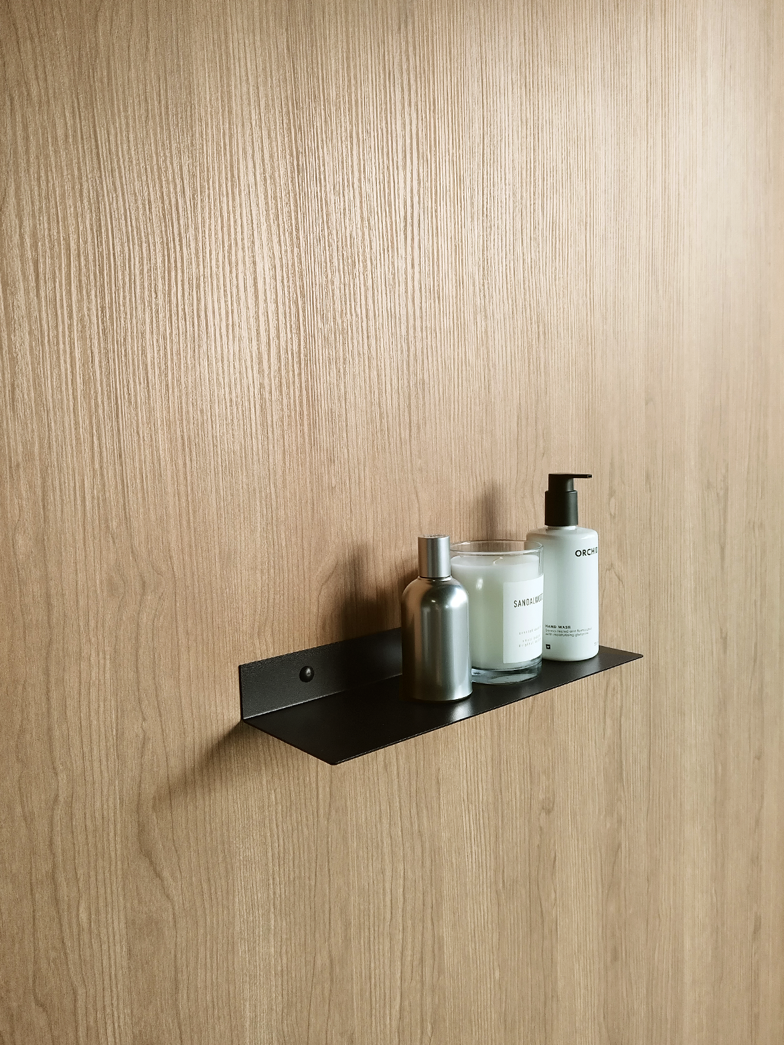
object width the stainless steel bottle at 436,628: 0.2 feet.
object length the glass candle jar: 0.4 feet.
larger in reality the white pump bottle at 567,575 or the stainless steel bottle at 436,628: The white pump bottle.
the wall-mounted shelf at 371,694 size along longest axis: 1.1 feet.
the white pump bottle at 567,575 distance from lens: 4.2 feet.
